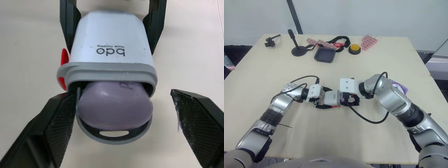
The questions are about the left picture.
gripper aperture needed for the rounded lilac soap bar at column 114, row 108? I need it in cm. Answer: roughly 3.1cm
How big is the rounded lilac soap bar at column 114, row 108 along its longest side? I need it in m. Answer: roughly 0.047m
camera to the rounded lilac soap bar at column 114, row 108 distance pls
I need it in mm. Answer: roughly 84mm
